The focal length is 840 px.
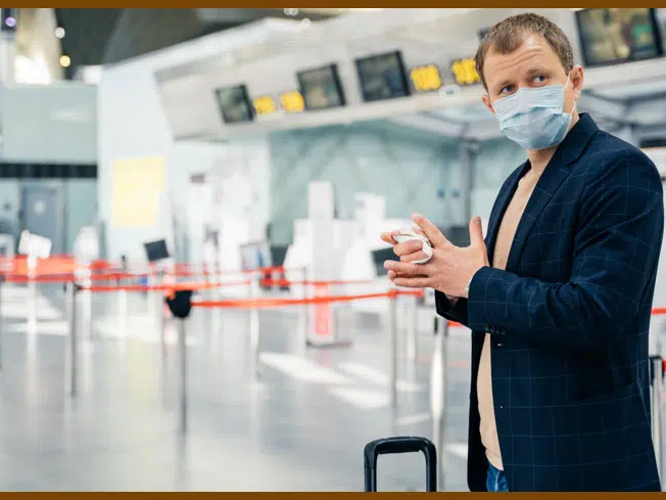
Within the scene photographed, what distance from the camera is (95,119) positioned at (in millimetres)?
24725

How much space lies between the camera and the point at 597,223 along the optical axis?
1555 millimetres

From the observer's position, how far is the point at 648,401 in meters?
1.91

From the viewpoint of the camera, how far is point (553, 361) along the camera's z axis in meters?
1.63

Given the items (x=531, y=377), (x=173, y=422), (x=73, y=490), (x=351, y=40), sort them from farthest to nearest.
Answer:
(x=351, y=40) → (x=173, y=422) → (x=73, y=490) → (x=531, y=377)

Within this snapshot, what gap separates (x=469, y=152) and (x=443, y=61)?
8118 millimetres

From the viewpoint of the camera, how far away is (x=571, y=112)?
5.73ft

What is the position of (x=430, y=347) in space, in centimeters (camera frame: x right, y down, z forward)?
(116, 115, 996)

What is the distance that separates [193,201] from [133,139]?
156 inches

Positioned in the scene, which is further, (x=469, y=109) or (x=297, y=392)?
(x=469, y=109)

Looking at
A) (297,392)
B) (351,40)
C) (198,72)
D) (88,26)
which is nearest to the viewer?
(297,392)

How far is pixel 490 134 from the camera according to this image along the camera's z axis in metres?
18.2

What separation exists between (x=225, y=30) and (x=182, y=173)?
301cm

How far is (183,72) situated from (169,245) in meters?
3.14

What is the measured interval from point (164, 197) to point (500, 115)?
14036 millimetres

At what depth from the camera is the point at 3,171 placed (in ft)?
78.7

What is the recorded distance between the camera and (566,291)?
152 centimetres

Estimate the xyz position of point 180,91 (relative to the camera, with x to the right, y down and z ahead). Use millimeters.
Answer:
(-2812, -2918, 15593)

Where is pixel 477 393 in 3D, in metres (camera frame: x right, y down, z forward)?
(0.32, 0.32, 1.88)

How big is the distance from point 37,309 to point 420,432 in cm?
1075

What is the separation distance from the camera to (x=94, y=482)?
15.3ft

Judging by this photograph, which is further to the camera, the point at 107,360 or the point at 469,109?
the point at 469,109

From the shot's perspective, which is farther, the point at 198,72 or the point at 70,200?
the point at 70,200
